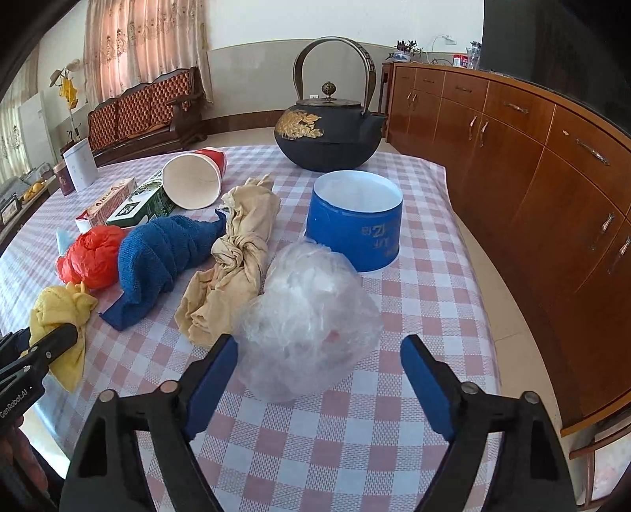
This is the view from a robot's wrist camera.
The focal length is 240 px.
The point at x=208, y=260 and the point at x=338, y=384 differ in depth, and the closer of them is the point at x=338, y=384.
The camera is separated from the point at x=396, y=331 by 14.8cm.
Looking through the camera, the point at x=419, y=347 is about 9.3cm away.
